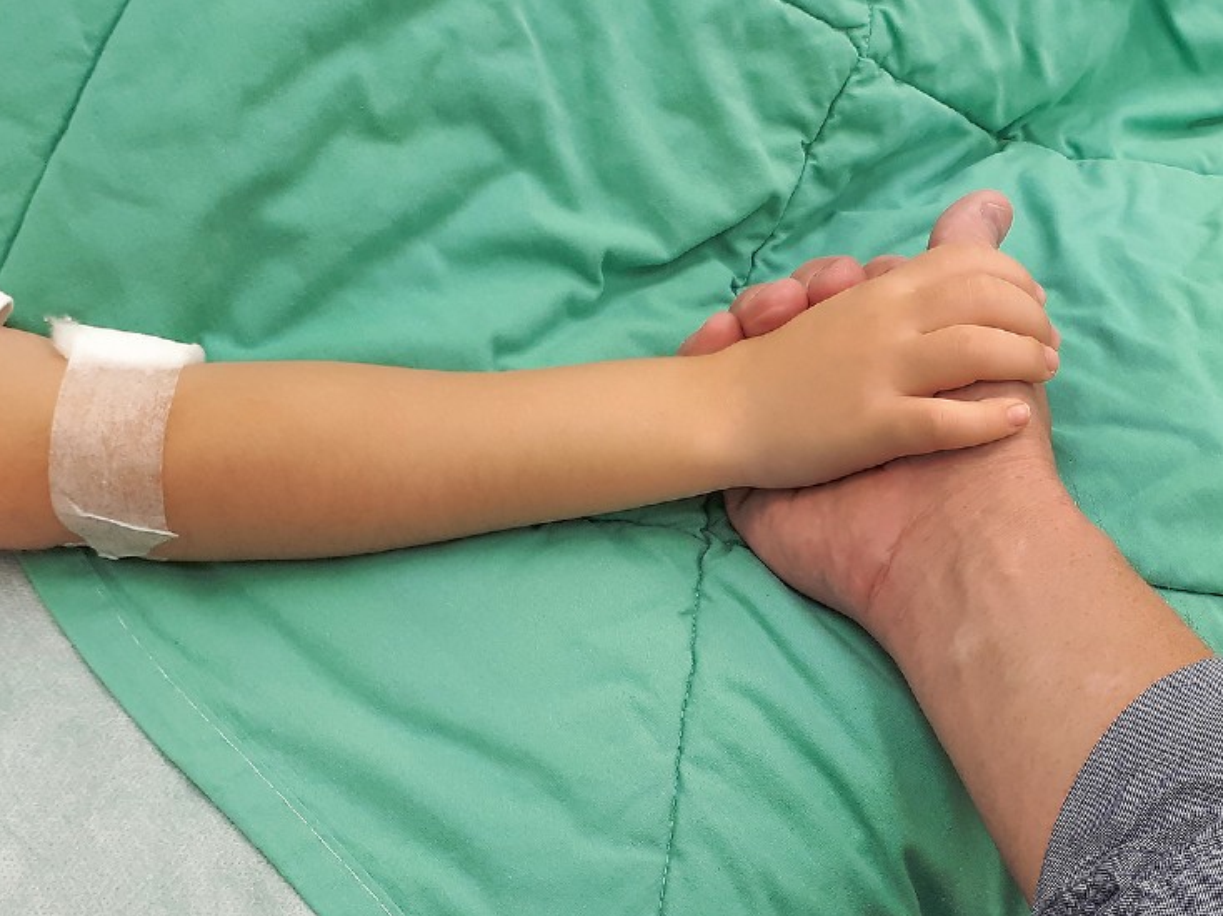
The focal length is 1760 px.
> Please work out how wide the white medical tape at (114, 435) is. Use millimetres. Use a full sentence.
The true width of the white medical tape at (114, 435) is 30 mm.
> distance camera the white medical tape at (114, 435)
Use millimetres. Use a full sentence.
The z-distance from the camera to the white medical tape at (114, 435) is 464 mm.
